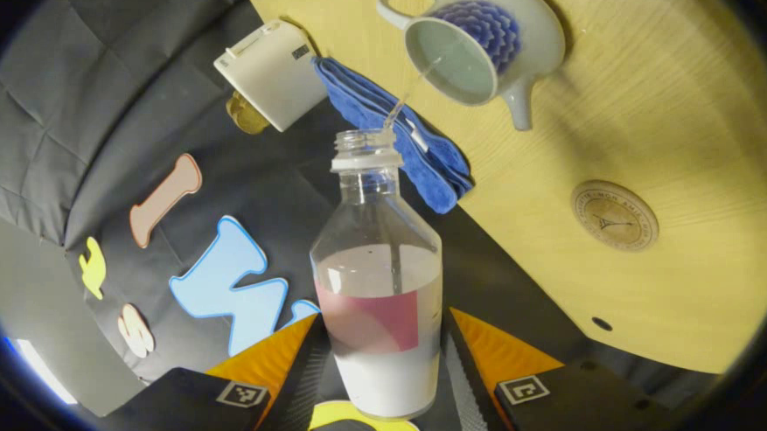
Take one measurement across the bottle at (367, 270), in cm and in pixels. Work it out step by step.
Actual span ≈ 5.4 cm
Edges: (312, 272), (442, 269)
Apparent span = √((442 − 312)² + (272 − 269)²) = 130 px
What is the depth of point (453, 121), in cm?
31.8
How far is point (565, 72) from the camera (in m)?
0.133
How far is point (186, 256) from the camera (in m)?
0.544
